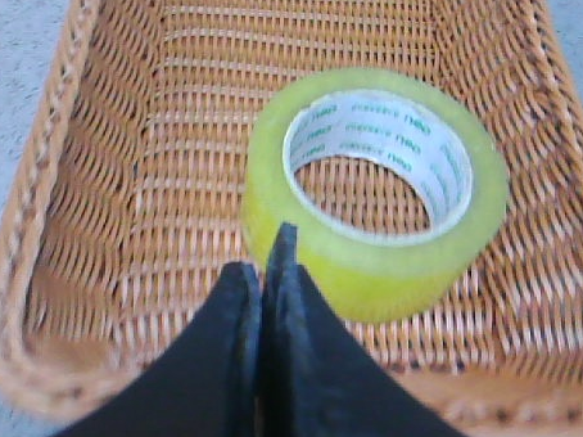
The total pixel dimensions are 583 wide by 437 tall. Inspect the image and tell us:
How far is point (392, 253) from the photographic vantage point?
24.2cm

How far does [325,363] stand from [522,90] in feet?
0.919

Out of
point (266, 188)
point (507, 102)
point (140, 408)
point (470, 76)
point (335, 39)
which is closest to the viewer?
point (140, 408)

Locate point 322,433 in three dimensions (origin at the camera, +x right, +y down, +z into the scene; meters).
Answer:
(0.003, 0.021, 0.064)

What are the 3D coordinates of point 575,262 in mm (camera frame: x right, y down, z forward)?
(119, 18, 273)

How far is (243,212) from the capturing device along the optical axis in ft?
0.952

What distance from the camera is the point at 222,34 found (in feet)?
1.216

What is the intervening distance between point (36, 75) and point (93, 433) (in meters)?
0.330

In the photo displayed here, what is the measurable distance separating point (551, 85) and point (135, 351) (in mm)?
227

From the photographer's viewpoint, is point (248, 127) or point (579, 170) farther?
point (248, 127)

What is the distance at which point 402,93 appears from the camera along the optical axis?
29.0 centimetres

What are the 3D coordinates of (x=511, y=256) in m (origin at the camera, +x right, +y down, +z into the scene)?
(0.101, 0.017, 0.298)

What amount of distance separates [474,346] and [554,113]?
11.5cm

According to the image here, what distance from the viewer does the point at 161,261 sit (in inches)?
11.28

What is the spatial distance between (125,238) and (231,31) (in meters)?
0.153

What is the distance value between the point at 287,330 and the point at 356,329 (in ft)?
0.650

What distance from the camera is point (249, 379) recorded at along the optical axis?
8.9cm

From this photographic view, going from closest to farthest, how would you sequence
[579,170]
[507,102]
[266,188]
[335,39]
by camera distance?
1. [266,188]
2. [579,170]
3. [507,102]
4. [335,39]

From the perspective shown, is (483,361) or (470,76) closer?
(483,361)

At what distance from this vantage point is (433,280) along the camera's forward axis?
0.245 meters

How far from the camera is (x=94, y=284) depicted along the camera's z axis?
264 millimetres

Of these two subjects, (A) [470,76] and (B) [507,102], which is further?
(A) [470,76]

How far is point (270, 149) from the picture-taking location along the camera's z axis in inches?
10.26
